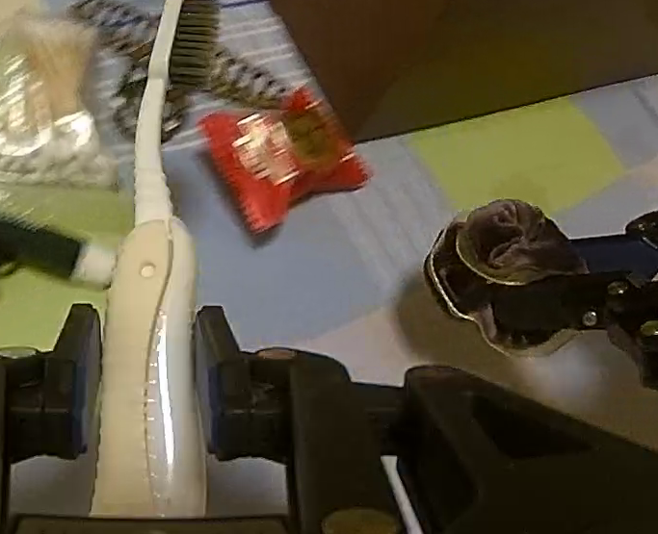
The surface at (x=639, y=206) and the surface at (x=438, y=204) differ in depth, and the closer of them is the surface at (x=438, y=204).
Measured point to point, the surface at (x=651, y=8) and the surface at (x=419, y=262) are 0.205m apart.
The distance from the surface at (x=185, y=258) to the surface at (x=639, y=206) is 0.338m.
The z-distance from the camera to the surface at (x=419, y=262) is 0.320m.
